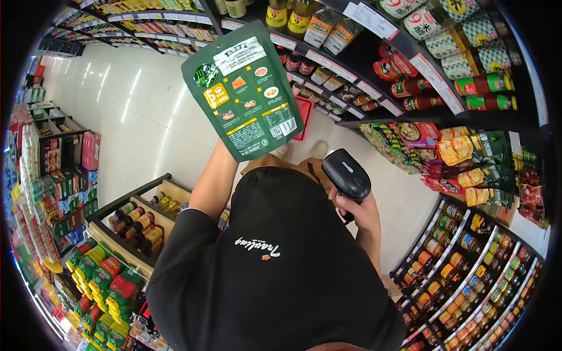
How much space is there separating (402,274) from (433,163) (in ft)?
4.98

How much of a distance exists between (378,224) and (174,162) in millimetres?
1757

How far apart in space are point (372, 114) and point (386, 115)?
11.4 centimetres

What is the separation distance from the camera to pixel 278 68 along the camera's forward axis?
0.30m

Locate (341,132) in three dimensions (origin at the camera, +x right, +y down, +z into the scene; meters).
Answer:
(0.471, -0.346, 1.308)

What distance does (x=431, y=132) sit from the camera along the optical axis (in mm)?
459

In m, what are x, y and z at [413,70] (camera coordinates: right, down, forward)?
(0.400, -0.320, 0.359)

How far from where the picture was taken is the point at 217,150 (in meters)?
0.38

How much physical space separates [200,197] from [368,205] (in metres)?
0.35

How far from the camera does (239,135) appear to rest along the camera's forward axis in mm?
346

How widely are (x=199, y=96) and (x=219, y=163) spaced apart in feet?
0.50

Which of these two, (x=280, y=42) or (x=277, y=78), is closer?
(x=277, y=78)

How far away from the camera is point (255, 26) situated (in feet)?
0.83

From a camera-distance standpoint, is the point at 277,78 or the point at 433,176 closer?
the point at 277,78

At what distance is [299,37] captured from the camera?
0.45m

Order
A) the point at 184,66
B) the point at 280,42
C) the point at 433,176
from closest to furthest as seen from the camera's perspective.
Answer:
the point at 184,66 < the point at 280,42 < the point at 433,176

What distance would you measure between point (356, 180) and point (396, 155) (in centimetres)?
78.5

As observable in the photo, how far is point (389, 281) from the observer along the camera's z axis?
2.744 feet

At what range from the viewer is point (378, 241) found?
0.34m

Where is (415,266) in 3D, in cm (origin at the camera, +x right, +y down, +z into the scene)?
(145.2, 96.9, 136.0)

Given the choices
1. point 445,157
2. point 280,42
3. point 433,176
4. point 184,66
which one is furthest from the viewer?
point 433,176

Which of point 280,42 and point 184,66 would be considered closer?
point 184,66

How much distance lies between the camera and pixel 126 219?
0.65m
